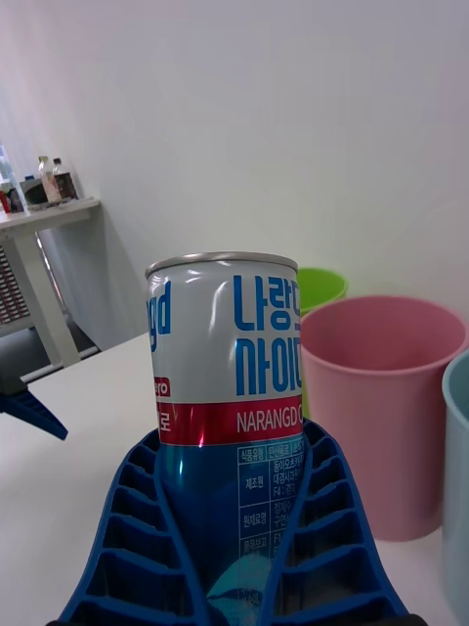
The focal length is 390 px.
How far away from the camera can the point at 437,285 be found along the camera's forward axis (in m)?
0.50

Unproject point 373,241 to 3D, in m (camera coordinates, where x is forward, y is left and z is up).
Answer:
(0.554, -0.207, 0.108)

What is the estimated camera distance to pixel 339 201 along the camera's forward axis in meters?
0.58

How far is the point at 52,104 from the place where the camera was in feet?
5.26

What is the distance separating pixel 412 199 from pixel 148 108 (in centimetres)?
76.3

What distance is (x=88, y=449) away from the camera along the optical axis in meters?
0.64

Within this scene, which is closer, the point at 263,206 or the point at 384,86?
the point at 384,86

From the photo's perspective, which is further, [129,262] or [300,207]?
[129,262]

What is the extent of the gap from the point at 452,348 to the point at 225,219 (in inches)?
23.32

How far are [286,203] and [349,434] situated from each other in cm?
43.8

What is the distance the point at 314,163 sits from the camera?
59.9 cm

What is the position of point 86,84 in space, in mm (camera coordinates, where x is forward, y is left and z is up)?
(1243, 471, 757)

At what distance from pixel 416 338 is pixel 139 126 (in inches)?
37.12

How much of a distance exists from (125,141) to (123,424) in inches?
34.09

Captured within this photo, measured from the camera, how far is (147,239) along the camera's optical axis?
128.0 cm

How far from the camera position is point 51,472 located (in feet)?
1.99

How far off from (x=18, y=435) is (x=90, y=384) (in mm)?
173

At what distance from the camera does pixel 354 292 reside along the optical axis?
61.9 centimetres

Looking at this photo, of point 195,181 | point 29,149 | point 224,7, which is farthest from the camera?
point 29,149

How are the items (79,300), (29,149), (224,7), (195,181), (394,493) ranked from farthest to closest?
1. (79,300)
2. (29,149)
3. (195,181)
4. (224,7)
5. (394,493)

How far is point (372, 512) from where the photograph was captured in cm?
40.3

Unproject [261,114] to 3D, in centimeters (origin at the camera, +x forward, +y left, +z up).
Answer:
(65.6, -5.3, 34.6)

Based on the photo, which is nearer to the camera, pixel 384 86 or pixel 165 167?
pixel 384 86
